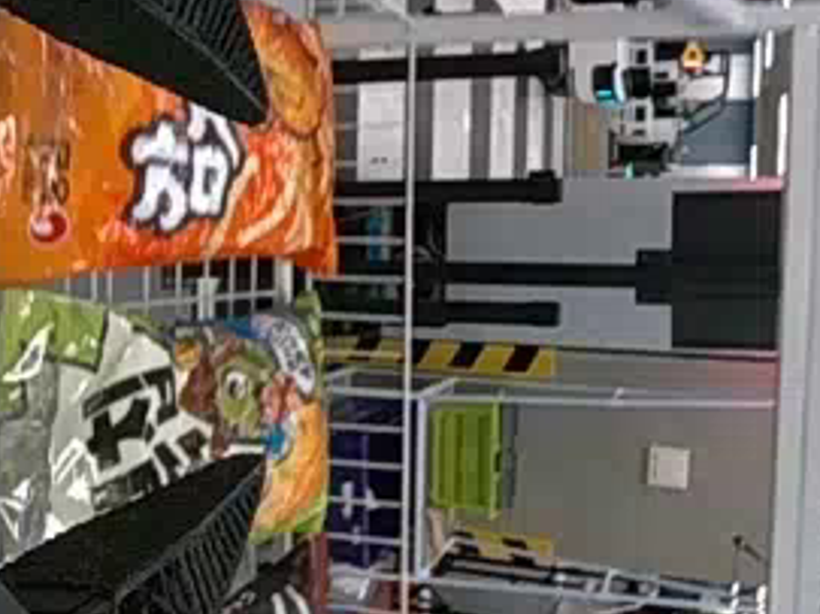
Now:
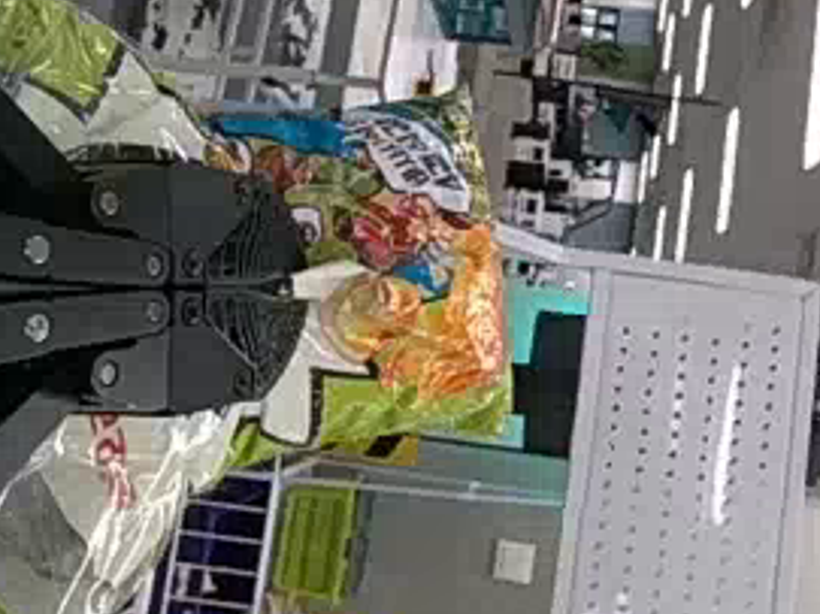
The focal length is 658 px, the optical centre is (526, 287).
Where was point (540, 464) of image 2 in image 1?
[686, 366]
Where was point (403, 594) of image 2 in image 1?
[558, 504]
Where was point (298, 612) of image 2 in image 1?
[458, 525]
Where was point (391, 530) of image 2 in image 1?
[539, 443]
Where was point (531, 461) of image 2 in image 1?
[676, 364]
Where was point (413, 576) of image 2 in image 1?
[565, 486]
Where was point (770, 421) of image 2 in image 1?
out of view
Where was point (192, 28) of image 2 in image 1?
out of view
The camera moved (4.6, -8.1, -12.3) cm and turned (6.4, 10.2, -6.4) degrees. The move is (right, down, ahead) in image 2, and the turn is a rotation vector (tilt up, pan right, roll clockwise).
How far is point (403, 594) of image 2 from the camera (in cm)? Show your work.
In image 1: (558, 504)
Lens distortion: small
Without the rotation = (558, 504) rotated by (-6.4, -10.2, 6.4) degrees = (409, 588)
Disparity in x = 409 - 403 = 6 px, too small to triangulate
Estimated depth ≈ 214.9 cm
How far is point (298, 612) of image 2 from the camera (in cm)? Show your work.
In image 1: (458, 525)
Lens distortion: small
Without the rotation = (458, 525) rotated by (-6.4, -10.2, 6.4) degrees = (296, 607)
Disparity in y = 607 - 612 = -5 px, too small to triangulate
Estimated depth ≈ 215.7 cm
